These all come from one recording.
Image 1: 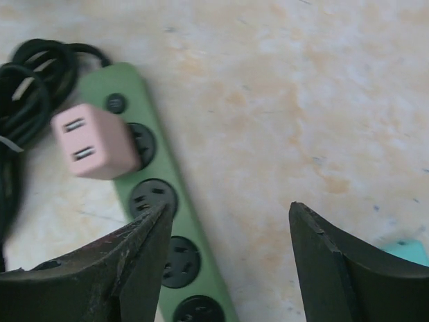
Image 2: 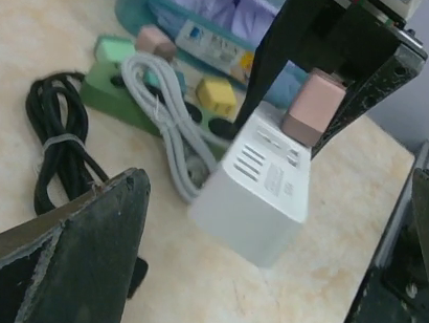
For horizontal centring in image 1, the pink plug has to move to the right.
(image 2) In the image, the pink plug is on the right.
